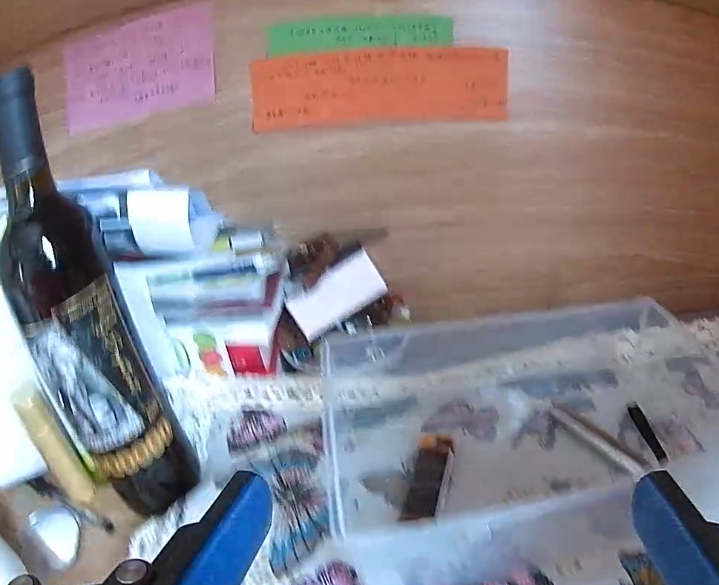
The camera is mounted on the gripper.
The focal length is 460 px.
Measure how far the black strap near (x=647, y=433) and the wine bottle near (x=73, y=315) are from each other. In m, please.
Just about 0.37 m.
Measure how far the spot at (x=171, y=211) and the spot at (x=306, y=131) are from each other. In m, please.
Just about 0.14 m.
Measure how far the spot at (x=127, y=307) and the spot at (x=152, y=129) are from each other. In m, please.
Just about 0.17 m.
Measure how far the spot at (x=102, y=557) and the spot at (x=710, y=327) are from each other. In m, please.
Just about 0.56 m.
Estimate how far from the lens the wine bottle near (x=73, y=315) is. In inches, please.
Roughly 8 in from the viewpoint.
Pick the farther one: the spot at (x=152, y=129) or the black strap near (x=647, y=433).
Probably the spot at (x=152, y=129).
